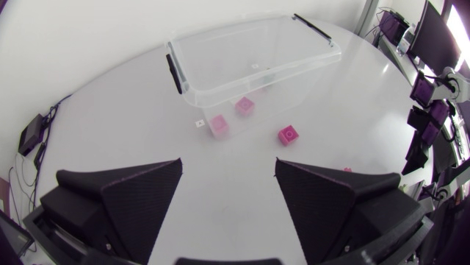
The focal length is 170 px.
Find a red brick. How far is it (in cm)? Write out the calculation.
Pixel: (288, 135)
Opposite edges: (279, 141), (295, 129)
Size in the image = sqrt((295 - 279)^2 + (141 - 129)^2) = 20 px
Physical size: about 4.2 cm
Distance = focal length * physical size / size in the image = 170 * 4.2 / 20 = 35.7 cm
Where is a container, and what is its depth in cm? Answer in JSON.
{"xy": [176, 70], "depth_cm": 21.4}
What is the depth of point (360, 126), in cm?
34.6
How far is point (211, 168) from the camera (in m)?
0.313
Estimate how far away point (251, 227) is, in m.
0.251
